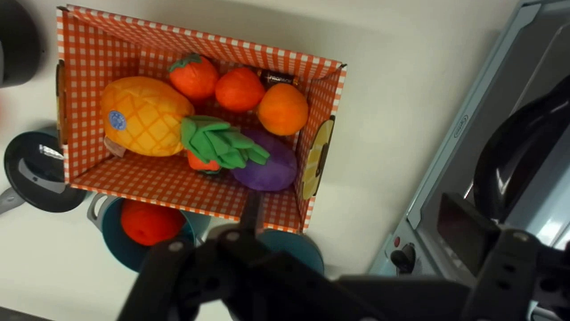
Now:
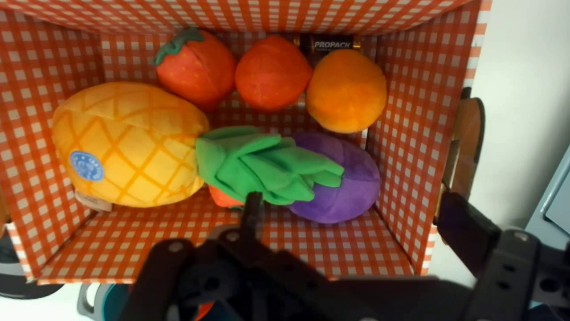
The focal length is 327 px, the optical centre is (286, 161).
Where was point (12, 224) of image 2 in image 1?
[66, 146]
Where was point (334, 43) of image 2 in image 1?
[281, 79]
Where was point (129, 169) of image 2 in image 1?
[140, 126]
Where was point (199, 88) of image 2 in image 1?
[191, 90]
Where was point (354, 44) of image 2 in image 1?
[294, 82]
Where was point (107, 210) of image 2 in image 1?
[120, 156]
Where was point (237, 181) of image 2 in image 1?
[200, 146]
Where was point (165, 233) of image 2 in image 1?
[153, 176]
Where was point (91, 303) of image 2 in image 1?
[96, 214]
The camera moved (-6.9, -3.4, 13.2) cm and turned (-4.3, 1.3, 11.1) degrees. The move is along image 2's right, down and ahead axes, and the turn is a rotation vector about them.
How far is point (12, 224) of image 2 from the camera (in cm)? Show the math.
Match in image 1: (66, 146)
Lens distortion: small
Without the rotation = (66, 146) rotated by (4.3, -1.3, -11.1) degrees = (54, 165)
Disparity in y = 165 - 224 = -59 px
Pixels from centre = 165 - 161 = 4 px
Depth = (focal length · move down - pixels from centre · move ahead) / disparity = (327 · (-3.4) - 4 · 13.2) / (-59) = (-1111.8 - 52.8) / (-59) = -1164.6 / (-59) = 19.7 cm
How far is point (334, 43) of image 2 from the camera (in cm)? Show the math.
Match in image 1: (281, 79)
Lens distortion: small
Without the rotation = (281, 79) rotated by (4.3, -1.3, -11.1) degrees = (255, 56)
Disparity in x = 255 - 334 = -79 px
Pixels from centre = 255 - 286 = -31 px
Depth = (focal length · move right - pixels from centre · move ahead) / disparity = (327 · (-6.9) - (-31) · 13.2) / (-79) = (-2256.3 - (-409.2)) / (-79) = -1847.1 / (-79) = 23.4 cm
